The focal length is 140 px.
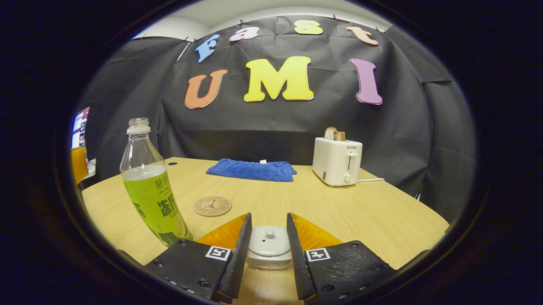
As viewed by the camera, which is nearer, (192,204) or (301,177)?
(192,204)

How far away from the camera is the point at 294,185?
44.0 centimetres

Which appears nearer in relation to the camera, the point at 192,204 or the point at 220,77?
the point at 192,204

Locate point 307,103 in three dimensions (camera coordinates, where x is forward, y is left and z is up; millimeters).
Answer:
(585, -168, 287)

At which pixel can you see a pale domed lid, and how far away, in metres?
(268,240), 0.095 metres

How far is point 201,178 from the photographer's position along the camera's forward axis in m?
0.443

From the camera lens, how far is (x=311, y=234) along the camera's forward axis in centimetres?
8.9

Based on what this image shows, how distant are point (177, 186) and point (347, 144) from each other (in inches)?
22.32

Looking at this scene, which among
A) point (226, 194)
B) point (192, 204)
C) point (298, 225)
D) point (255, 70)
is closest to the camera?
point (298, 225)

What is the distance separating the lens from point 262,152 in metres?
0.681

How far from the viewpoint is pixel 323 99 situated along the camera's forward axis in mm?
559

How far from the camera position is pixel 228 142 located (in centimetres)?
69.6

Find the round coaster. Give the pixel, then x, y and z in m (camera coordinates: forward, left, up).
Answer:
(212,206), at (0.270, 0.139, -0.132)

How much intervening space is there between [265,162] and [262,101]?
35.4 cm

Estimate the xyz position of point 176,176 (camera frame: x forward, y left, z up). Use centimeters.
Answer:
(43.3, 38.3, -9.2)

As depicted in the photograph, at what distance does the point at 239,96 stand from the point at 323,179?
2.037 feet

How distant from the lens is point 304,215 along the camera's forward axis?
26.1 centimetres

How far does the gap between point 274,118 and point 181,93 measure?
74.3 centimetres

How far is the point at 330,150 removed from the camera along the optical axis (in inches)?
16.41
